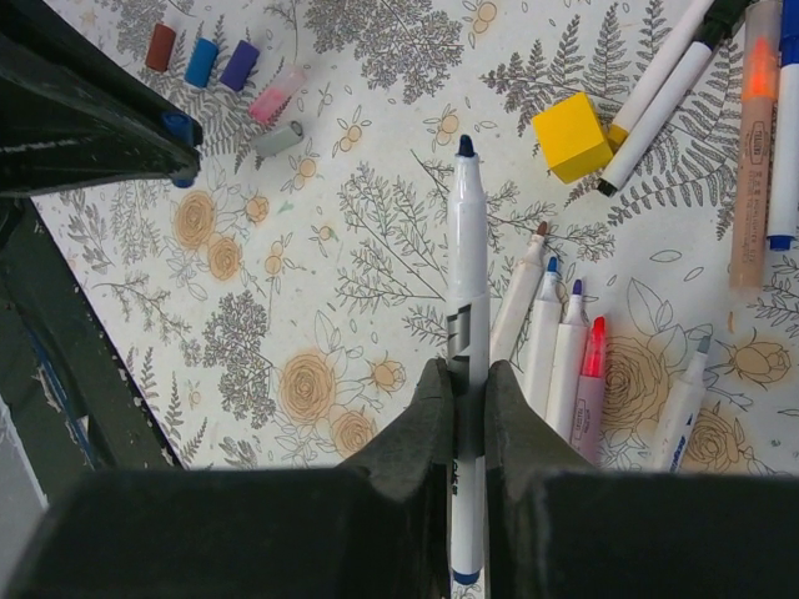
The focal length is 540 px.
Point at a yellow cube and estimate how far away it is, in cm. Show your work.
Position in the image: (572, 140)
Endpoints: (555, 105), (587, 172)
Apparent size = √((587 − 555)² + (172 − 105)²) = 74 px
Actual size ≈ 3.2 cm
Distance from the camera = focal length × actual size / apparent size = 540 × 3.2 / 74 = 23.4 cm
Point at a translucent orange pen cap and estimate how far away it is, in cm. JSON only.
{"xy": [760, 28], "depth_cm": 21.6}
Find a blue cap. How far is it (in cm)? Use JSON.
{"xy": [793, 34], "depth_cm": 20.4}
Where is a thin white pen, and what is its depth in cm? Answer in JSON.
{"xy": [466, 206], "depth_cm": 11.7}
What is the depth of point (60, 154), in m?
0.237
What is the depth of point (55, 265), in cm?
42.0
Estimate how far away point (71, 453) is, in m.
0.385
